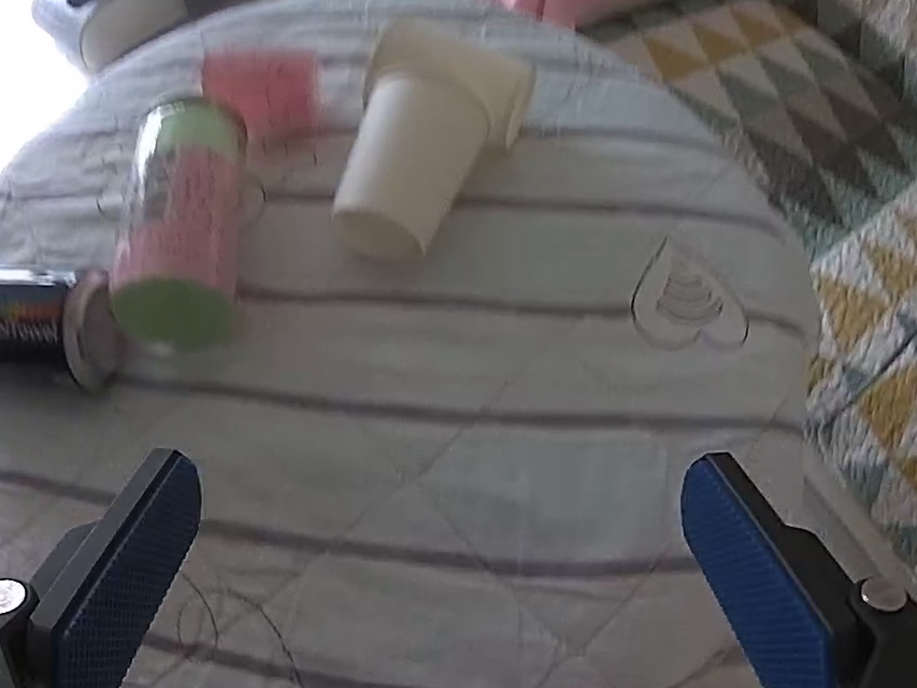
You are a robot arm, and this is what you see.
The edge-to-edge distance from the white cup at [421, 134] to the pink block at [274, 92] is 5 cm.
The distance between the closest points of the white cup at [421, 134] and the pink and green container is 5 cm.
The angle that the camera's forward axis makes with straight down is 28 deg.
